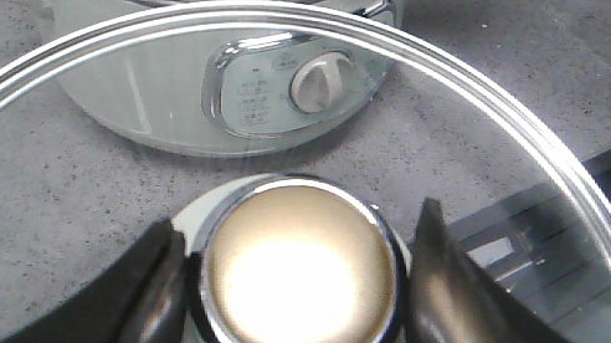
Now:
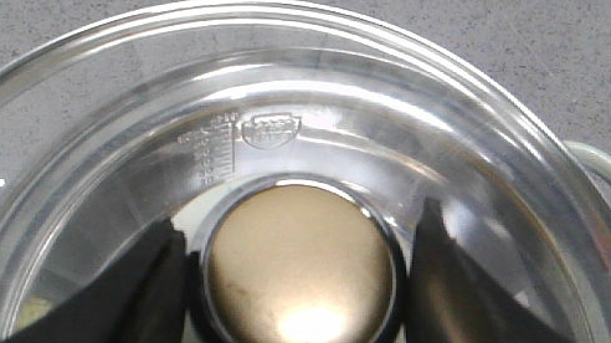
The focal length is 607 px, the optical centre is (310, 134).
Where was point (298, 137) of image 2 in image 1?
out of view
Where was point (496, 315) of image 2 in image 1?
on the gripper
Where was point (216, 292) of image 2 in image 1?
moved
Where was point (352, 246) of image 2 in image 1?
moved
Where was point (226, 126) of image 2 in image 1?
out of view
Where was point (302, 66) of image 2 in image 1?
out of view
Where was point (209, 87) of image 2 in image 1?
out of view
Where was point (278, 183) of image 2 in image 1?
moved
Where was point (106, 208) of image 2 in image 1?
out of view
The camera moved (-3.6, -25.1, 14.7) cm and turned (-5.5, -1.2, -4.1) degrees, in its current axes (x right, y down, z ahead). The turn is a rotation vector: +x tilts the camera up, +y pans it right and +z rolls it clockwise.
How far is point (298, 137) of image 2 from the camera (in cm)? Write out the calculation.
Same point in image 1: out of view, so can't triangulate
Depth ~ 19.2 cm
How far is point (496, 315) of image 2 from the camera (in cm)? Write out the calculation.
Same point in image 1: it moves with the camera, so can't triangulate
Depth ~ 8.6 cm
